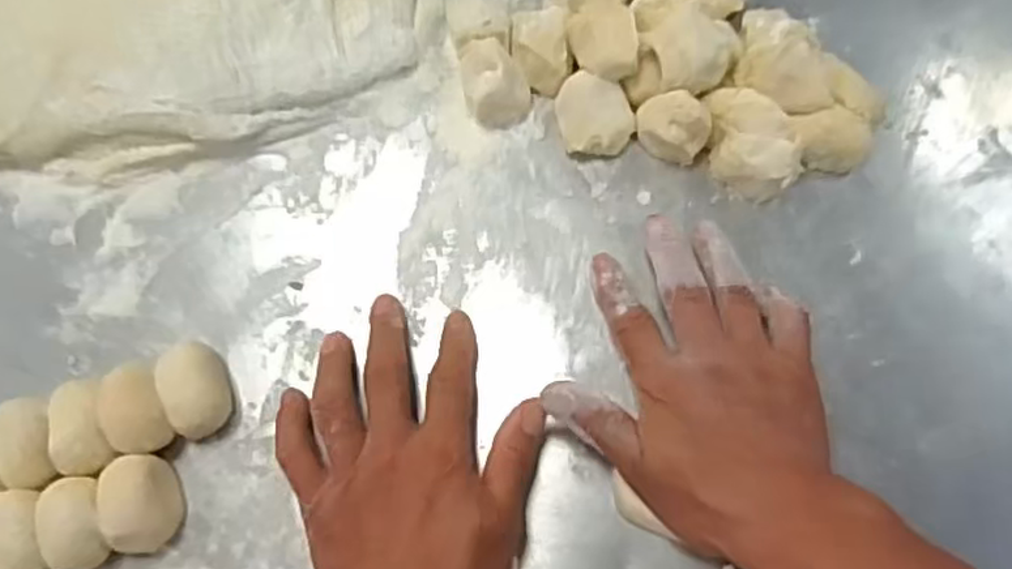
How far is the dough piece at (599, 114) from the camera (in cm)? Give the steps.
Edges: (583, 70), (583, 158)
Real span: about 5.1 cm
Span in the image = 158 - 70 = 88 px
Focal length: about 870 px
Distance from the camera = focal length * real span / span in the image = 870 * 5.1 / 88 = 50.4 cm
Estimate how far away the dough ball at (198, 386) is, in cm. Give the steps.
Edges: (193, 342), (193, 442)
Real span: about 5.4 cm
Span in the image = 442 - 342 = 100 px
Distance from the camera = focal length * real span / span in the image = 870 * 5.4 / 100 = 47.0 cm
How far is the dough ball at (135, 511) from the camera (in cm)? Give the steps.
Edges: (139, 454), (139, 556)
Real span: about 5.3 cm
Span in the image = 556 - 454 = 102 px
Distance from the camera = focal length * real span / span in the image = 870 * 5.3 / 102 = 45.2 cm
